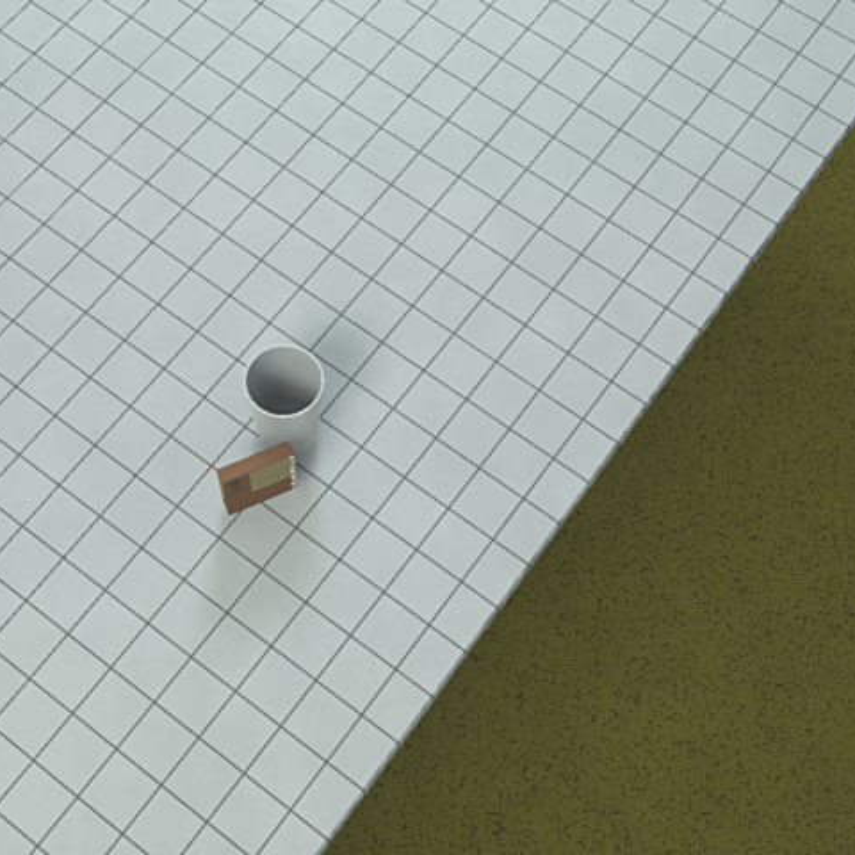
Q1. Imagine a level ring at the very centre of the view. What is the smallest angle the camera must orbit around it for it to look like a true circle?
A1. 23 deg

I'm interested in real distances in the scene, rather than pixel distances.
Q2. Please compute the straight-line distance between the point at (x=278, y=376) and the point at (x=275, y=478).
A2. 2.9 in

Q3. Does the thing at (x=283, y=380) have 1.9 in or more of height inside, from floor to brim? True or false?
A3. true

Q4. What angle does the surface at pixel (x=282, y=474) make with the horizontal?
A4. 90 deg

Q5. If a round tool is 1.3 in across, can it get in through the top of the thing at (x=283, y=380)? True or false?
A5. true

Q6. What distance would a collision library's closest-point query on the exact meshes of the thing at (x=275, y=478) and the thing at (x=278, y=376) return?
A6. 0.4 in

